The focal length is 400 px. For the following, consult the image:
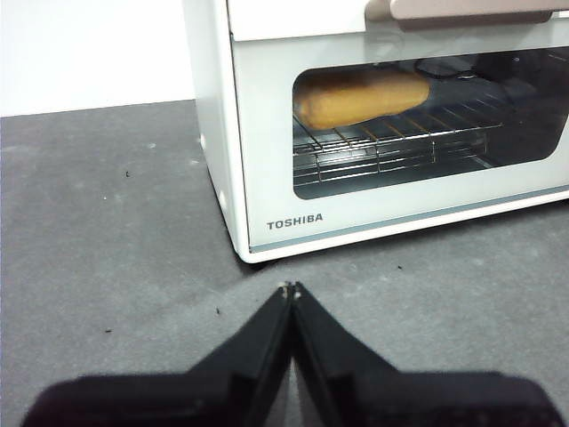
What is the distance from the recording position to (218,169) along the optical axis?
323 millimetres

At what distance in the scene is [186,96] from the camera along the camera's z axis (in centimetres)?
69.3

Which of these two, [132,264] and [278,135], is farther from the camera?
[132,264]

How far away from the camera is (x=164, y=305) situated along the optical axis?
0.962ft

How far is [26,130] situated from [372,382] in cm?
67.4

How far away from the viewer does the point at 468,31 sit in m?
0.25

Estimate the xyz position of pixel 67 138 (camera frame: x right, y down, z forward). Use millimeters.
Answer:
(-306, -103, 554)

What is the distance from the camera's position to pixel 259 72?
0.745 ft

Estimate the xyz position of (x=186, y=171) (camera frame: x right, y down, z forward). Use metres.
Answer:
(-0.122, -0.050, 0.468)

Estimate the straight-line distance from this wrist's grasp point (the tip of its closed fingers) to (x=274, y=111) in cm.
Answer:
15.1

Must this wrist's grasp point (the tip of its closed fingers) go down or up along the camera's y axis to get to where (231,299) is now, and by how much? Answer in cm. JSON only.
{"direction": "down", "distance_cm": 3.3}

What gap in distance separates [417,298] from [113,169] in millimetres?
365

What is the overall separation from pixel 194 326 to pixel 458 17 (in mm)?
248

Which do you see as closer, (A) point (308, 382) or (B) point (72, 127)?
(A) point (308, 382)

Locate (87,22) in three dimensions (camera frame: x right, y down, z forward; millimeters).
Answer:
(-302, -284, 601)

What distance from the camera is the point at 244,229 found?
283mm

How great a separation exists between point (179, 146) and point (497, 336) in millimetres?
419

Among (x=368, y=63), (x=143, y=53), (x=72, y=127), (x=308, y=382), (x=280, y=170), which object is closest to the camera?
(x=308, y=382)

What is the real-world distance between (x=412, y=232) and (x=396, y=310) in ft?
0.33

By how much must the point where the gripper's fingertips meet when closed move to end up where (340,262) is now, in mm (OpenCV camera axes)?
(39, 10, 208)

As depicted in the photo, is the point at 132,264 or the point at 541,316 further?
the point at 132,264

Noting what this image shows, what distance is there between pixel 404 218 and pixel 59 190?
14.04 inches

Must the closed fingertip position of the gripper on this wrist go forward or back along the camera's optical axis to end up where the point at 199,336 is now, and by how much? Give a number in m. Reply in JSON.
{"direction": "forward", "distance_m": 0.147}

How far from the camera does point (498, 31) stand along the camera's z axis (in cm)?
25.4

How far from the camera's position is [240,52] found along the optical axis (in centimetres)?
21.8

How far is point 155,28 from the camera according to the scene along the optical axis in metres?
0.63

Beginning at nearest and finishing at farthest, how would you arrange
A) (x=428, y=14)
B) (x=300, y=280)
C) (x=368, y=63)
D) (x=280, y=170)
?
(x=428, y=14), (x=368, y=63), (x=280, y=170), (x=300, y=280)
